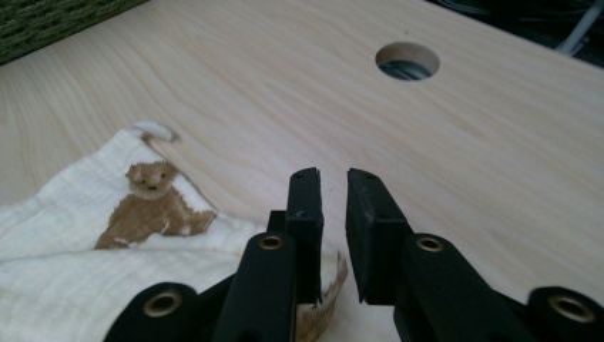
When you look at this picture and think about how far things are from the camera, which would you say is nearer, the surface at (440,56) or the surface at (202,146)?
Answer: Should be the surface at (202,146).
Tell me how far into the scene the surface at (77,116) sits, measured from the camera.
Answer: It's about 233 mm away.
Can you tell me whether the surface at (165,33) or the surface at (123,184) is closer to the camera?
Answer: Looks like the surface at (123,184).
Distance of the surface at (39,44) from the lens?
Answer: Around 283 mm.
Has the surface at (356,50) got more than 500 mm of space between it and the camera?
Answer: no
